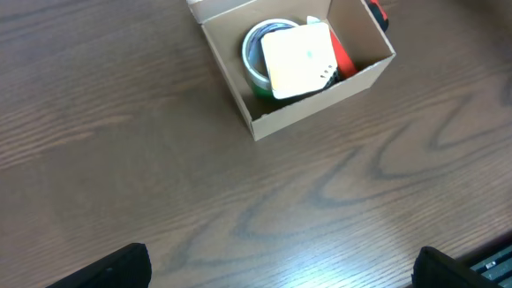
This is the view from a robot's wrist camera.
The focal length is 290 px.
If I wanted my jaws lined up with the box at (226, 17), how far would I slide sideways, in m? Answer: 0.065 m to the left
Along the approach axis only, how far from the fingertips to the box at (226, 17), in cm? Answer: 31.6 cm
